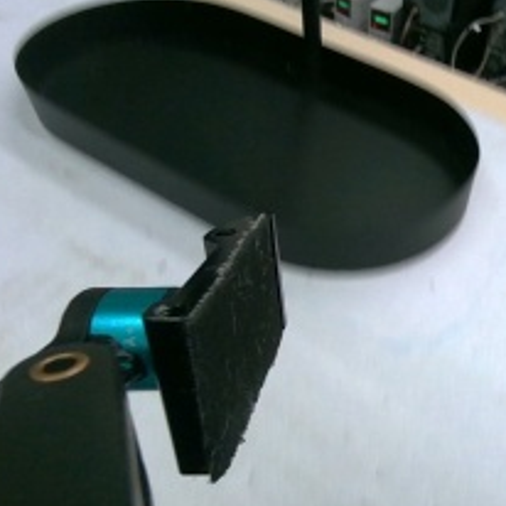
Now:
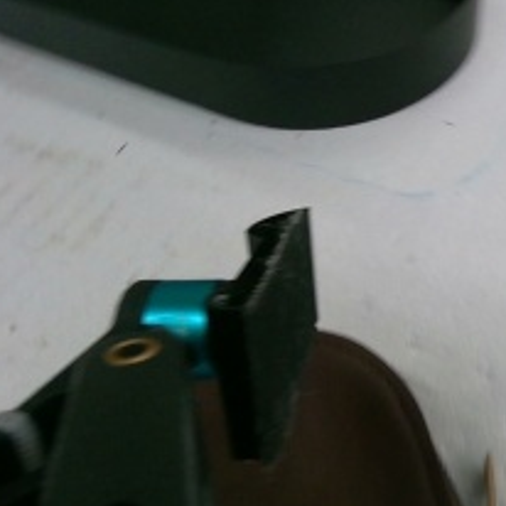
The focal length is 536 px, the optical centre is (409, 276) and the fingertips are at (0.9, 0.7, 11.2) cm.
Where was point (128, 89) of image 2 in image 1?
[174, 213]
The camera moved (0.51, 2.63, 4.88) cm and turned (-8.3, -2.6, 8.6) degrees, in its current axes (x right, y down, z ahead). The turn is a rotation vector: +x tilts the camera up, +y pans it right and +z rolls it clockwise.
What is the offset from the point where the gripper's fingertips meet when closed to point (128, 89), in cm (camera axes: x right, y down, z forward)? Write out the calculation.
Match in image 1: (174, 213)
Lens distortion: small
Corrected for the turn = (174, 213) rotated by (8.3, 2.6, -8.6) degrees = (185, 169)
Disparity in y = 169 − 89 = 80 px
Pixels from centre = 169 − 276 = -107 px
Depth = (focal length × move down − pixels from centre × move ahead) ÷ disparity = (536 × 2.63 − (-107) × 4.88) ÷ 80 = (1409.68 − (-522.16)) ÷ 80 = 1931.84 ÷ 80 = 24.1 cm
Right of the camera = (x − centre x) × depth ÷ focal length = (128 − 409) × 24.1 ÷ 536 = -12.6 cm
Down from the camera = (y − centre y) × depth ÷ focal length = (89 − 276) × 24.1 ÷ 536 = -8.4 cm
From the fingertips = (right, down, depth) − fingertips = (-12.6, -8.4, 24.1) − (0.9, 0.7, 11.2) = (-13.5, -9.1, 12.9) cm
Would closing now pinch that exact spot? no
